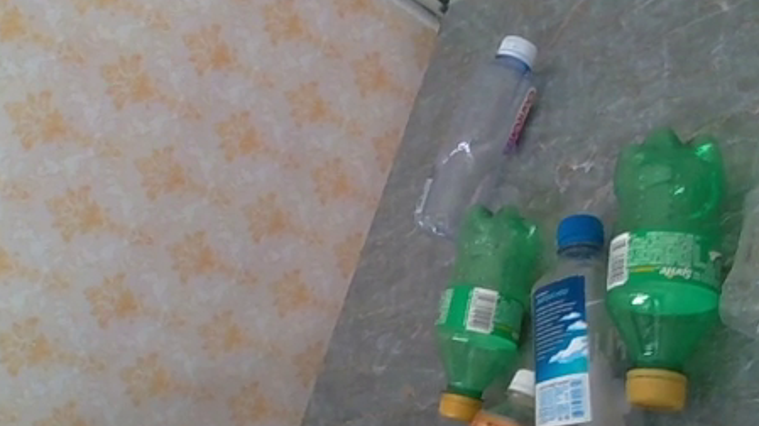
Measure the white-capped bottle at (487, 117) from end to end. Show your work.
Actual span ~ 18.3 cm
Edges: (439, 236), (520, 37)
Apparent span = sqrt((520 - 439)**2 + (236 - 37)**2) = 215 px
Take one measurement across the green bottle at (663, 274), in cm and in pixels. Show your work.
Actual span ~ 15.9 cm
Edges: (657, 410), (671, 131)
Apparent span = sqrt((671 - 657)**2 + (410 - 131)**2) = 279 px
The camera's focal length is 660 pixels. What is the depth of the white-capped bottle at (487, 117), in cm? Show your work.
Distance = focal length * actual span / apparent span = 660 * 18.3 / 215 = 56.2 cm
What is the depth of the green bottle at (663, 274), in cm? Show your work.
Distance = focal length * actual span / apparent span = 660 * 15.9 / 279 = 37.6 cm
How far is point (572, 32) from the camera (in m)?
0.567
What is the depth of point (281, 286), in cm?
77.7
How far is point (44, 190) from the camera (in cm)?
63.7
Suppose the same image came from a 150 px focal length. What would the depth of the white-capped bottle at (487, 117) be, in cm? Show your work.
Distance = focal length * actual span / apparent span = 150 * 18.3 / 215 = 12.8 cm
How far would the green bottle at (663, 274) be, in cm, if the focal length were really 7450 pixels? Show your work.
Distance = focal length * actual span / apparent span = 7450 * 15.9 / 279 = 424.6 cm
